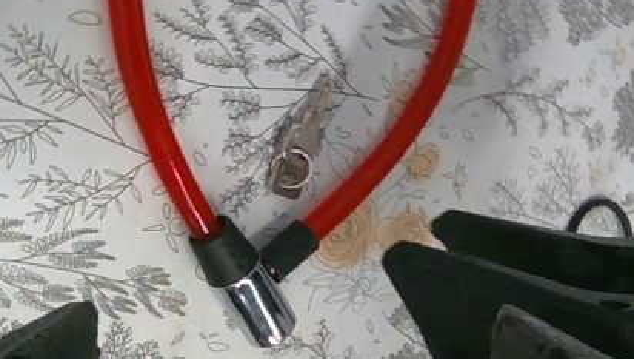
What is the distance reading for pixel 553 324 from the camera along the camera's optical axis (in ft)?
0.676

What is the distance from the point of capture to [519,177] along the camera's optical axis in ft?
1.250

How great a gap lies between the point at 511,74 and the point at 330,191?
0.124m

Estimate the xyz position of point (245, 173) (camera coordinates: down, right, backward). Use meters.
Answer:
(-0.002, -0.031, -0.286)

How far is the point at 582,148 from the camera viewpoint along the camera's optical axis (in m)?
0.406

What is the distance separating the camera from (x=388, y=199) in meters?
0.332

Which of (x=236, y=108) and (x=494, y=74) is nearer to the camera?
(x=236, y=108)

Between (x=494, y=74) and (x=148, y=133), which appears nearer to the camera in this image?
(x=148, y=133)

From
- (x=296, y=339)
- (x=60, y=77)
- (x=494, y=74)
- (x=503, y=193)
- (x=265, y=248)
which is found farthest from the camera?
(x=503, y=193)

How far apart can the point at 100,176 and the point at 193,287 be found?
0.064m

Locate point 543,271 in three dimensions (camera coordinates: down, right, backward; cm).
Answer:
(3.9, 9.5, -27.6)

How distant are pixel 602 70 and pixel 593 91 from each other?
13 mm

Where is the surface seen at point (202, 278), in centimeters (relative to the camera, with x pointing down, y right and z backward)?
(4.3, -5.0, -28.5)

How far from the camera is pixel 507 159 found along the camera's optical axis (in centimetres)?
37.2

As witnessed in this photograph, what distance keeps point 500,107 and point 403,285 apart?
16.0 centimetres

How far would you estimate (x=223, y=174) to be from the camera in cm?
28.0

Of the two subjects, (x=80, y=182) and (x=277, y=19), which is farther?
(x=277, y=19)

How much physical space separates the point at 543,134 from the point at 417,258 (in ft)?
0.614

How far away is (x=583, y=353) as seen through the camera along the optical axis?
0.109m

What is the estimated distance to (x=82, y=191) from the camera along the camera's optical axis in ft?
0.819

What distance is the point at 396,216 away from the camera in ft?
1.109

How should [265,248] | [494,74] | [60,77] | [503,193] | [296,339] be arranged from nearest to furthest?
[60,77]
[265,248]
[296,339]
[494,74]
[503,193]

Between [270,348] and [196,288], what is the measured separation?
0.176 ft
